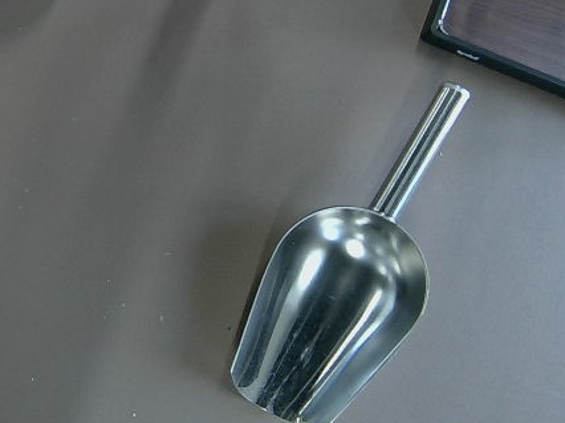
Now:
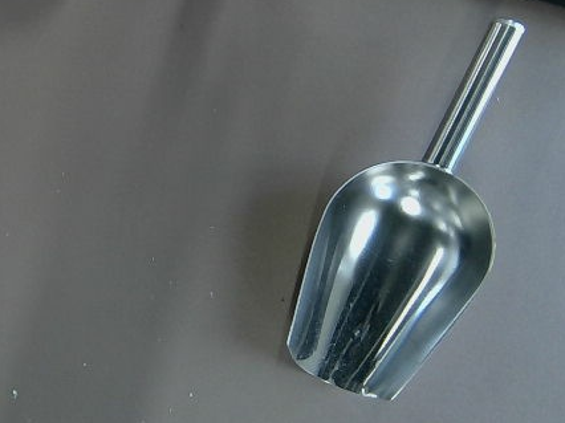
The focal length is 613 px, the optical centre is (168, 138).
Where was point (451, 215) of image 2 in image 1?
[391, 260]
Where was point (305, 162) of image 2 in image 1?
[261, 198]
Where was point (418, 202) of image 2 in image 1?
[362, 245]
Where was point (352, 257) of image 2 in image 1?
[297, 292]
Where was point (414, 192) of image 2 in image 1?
[359, 236]
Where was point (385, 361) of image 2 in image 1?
[320, 392]
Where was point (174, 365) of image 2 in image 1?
[120, 385]
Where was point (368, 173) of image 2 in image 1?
[318, 215]
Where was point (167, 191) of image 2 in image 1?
[127, 215]
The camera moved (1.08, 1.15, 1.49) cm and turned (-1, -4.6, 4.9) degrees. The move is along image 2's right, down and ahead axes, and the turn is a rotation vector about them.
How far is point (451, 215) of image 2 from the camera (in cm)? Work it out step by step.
In image 1: (391, 260)
Lens distortion: small
Without the rotation = (391, 260) rotated by (1, 4.6, -4.9) degrees = (457, 231)
Shift in y = 231 − 215 = 16 px
Pixels from centre = 231 − 138 = 93 px
Depth = (focal length × move down − pixels from centre × move ahead) ÷ shift = (613 × 1.15 − 93 × 1.49) ÷ 16 = (704.95 − 138.57) ÷ 16 = 566.38 ÷ 16 = 35.4 cm
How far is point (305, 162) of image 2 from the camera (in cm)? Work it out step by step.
In image 1: (261, 198)
Lens distortion: small
Without the rotation = (261, 198) rotated by (1, 4.6, -4.9) degrees = (316, 178)
Shift in y = 178 − 162 = 16 px
Pixels from centre = 178 − 138 = 40 px
Depth = (focal length × move down − pixels from centre × move ahead) ÷ shift = (613 × 1.15 − 40 × 1.49) ÷ 16 = (704.95 − 59.6) ÷ 16 = 645.35 ÷ 16 = 40.3 cm
